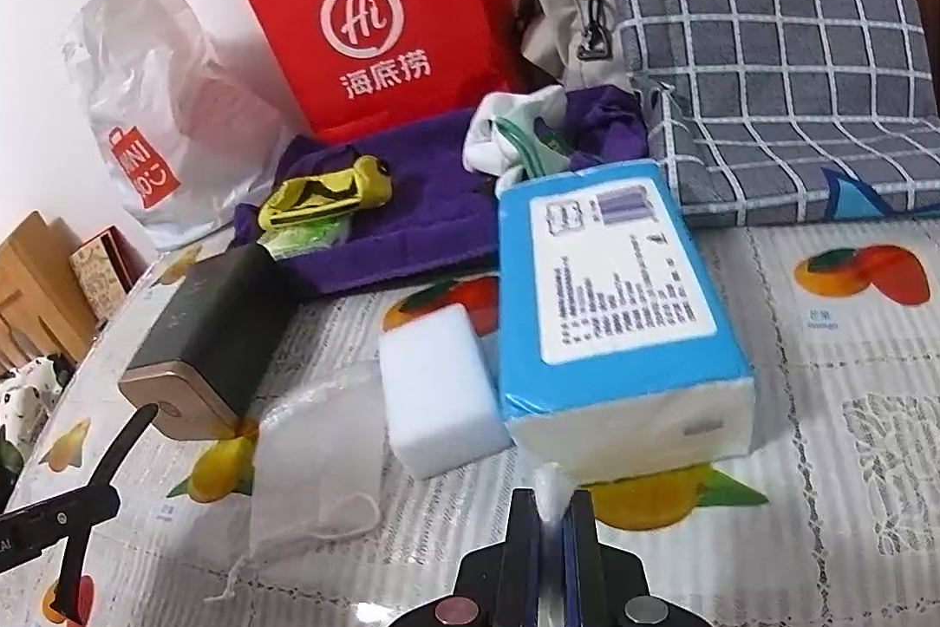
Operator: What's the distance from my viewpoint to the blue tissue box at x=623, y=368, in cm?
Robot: Approximately 18.2 cm.
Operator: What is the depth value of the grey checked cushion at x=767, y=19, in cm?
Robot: I'd say 32.9 cm.
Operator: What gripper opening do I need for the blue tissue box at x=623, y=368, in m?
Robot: It's about 0.085 m across.
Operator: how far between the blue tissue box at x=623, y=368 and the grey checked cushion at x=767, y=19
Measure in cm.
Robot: They're about 34.3 cm apart.
